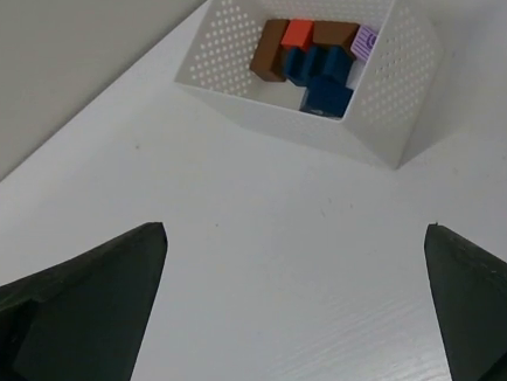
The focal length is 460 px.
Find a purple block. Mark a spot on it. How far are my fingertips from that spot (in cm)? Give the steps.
Where the fingertips would meet: at (292, 235), depth ≈ 14.9 cm
Purple block: at (363, 40), depth ≈ 41.2 cm
Ahead = object depth - fingertip depth = 41.2 - 14.9 = 26.3 cm
Right of the fingertips ≈ 5.4 cm
Down from the fingertips ≈ -14.2 cm
Distance = √(ahead² + right² + down²) = √(26.3² + 5.4² + (-14.2)²) = 30.4 cm
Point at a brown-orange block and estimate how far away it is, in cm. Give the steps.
Pixel: (268, 66)
Edge pixels: (267, 81), (270, 20)
Apparent span = √((270 - 267)² + (81 - 20)²) = 61 px
Actual span ≈ 6.5 cm
Depth = focal length × actual span / apparent span = 460 × 6.5 / 61 = 49.0 cm
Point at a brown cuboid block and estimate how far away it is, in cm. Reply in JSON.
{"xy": [330, 33], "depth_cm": 43.3}
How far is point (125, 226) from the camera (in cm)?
55.1
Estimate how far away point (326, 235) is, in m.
0.404
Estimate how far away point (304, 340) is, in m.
0.383
